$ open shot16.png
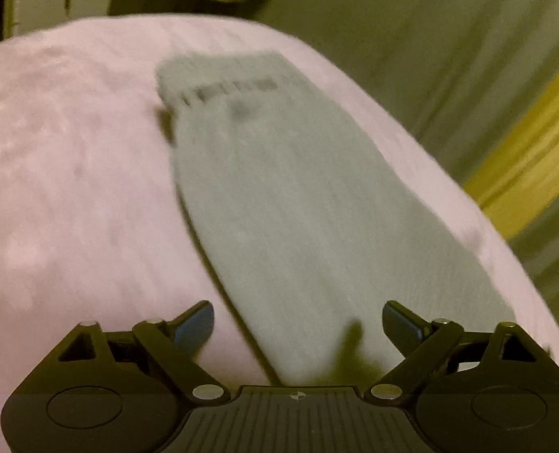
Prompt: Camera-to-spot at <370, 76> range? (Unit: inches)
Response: 43.2 inches

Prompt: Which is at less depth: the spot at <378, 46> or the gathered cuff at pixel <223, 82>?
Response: the gathered cuff at pixel <223, 82>

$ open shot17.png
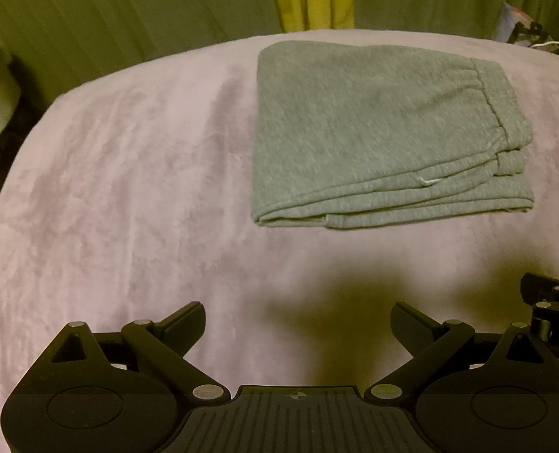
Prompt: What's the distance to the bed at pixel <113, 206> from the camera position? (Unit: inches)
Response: 15.0 inches

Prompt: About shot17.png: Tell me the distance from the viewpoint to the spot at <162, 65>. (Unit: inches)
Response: 20.1 inches

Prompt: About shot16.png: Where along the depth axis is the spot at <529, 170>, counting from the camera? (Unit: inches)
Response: 32.2 inches

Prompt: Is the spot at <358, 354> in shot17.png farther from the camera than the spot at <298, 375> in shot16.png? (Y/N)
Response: Y

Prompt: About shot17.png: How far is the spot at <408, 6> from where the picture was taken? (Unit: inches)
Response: 36.3 inches

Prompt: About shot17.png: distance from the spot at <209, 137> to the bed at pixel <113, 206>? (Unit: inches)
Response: 6.6 inches

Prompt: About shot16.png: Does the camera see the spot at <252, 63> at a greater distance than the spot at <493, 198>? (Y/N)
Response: N

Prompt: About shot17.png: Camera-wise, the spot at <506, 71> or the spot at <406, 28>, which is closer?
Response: the spot at <506, 71>

